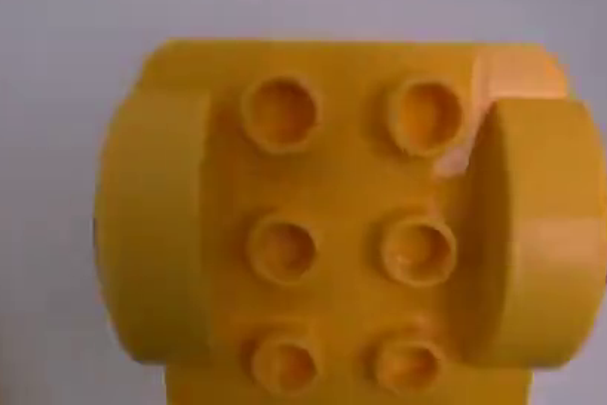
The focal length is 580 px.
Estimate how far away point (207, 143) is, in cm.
6.4
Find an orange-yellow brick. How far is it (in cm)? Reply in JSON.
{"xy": [350, 235], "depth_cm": 7.0}
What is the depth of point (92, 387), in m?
0.257
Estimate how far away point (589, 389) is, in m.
0.275
